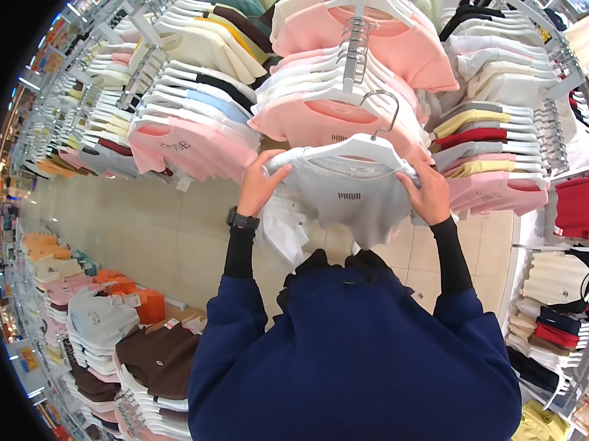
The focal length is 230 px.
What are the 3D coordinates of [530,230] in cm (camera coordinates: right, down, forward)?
(193.5, 6.3, 109.2)

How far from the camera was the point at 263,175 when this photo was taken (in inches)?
16.50

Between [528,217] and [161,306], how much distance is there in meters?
3.251

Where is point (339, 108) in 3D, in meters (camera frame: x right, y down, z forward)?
(0.098, -0.268, 0.482)

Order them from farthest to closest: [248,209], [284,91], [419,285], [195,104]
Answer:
[419,285] > [195,104] > [284,91] > [248,209]

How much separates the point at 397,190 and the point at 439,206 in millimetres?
112

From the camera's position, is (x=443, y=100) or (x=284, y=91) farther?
(x=443, y=100)

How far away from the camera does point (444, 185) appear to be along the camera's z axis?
0.317 meters

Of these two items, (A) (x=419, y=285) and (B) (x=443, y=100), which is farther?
(A) (x=419, y=285)

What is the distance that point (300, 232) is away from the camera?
70.9cm

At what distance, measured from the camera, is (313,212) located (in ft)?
2.546

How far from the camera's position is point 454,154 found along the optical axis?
47.9 centimetres

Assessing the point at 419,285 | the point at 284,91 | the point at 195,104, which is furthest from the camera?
the point at 419,285

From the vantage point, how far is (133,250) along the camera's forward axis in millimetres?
1757

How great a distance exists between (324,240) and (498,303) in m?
1.642

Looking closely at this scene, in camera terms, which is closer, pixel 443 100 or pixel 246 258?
pixel 246 258

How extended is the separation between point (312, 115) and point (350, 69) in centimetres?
23.2

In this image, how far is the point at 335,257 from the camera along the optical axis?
153.4 centimetres

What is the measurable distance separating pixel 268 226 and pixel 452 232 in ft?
1.183

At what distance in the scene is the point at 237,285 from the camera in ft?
1.332

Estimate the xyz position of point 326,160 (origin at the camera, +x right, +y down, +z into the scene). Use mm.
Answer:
(60, -116, 425)

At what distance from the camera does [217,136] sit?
57.5cm

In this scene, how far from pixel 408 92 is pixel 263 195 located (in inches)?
17.80
